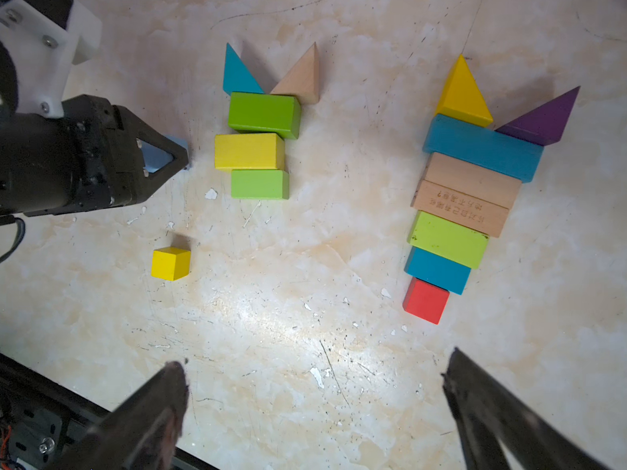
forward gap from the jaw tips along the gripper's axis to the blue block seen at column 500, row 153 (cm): 16.7
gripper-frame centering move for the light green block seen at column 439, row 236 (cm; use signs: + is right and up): (10.6, -2.9)
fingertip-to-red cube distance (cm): 17.5
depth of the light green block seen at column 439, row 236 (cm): 23.7
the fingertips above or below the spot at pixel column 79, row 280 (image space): below
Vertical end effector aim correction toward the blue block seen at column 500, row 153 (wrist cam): up
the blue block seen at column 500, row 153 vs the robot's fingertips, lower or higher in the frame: higher
